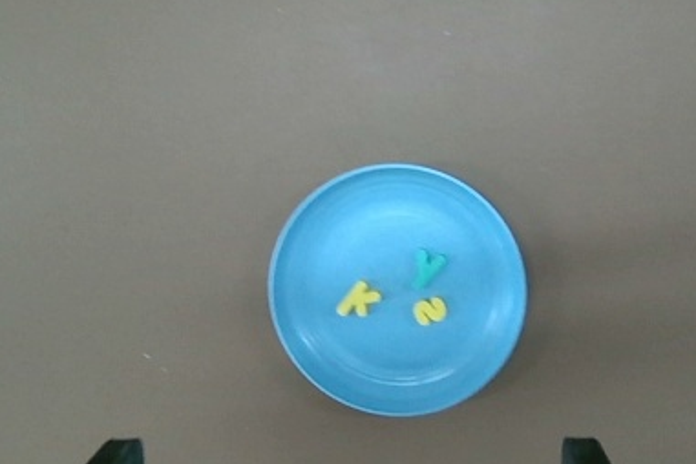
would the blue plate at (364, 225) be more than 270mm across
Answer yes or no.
No
